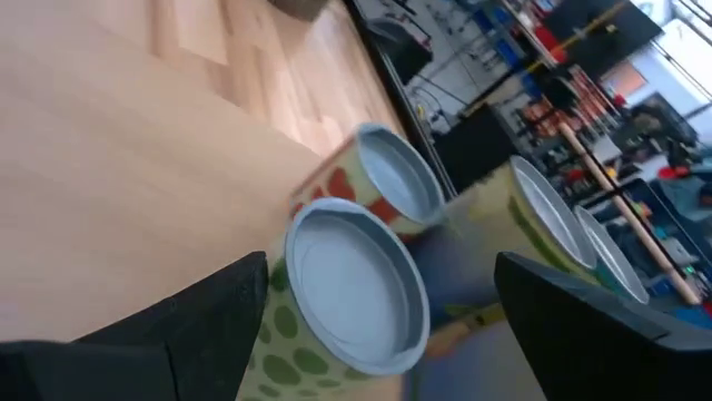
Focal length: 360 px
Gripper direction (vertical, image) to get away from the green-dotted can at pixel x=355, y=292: up.
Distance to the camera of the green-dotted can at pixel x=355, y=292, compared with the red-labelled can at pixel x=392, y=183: closer.
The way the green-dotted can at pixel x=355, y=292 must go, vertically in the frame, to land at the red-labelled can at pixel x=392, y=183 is up.
